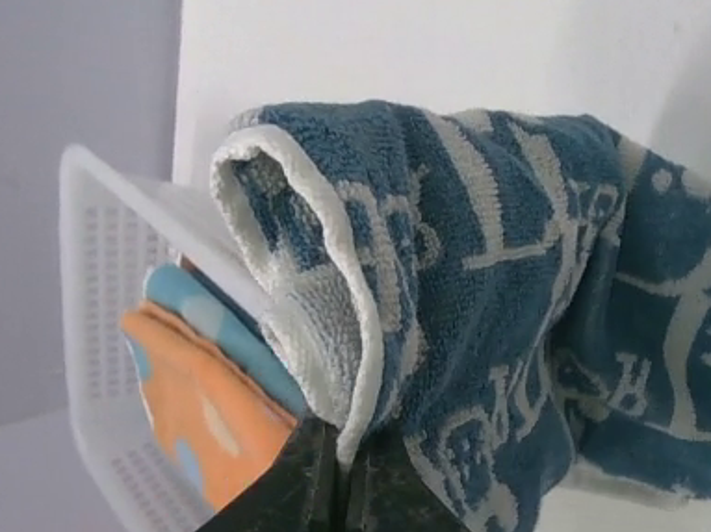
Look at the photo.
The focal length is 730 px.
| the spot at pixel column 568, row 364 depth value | 19.9 cm |
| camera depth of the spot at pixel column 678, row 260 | 20.7 cm |
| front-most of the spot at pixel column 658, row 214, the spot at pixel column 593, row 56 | the spot at pixel column 658, row 214 |
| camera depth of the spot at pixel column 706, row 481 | 22.6 cm |
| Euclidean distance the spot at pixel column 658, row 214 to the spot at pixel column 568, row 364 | 5.1 cm |
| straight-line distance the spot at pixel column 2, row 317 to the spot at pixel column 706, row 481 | 52.6 cm |
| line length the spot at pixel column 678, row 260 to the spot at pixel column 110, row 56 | 45.3 cm |
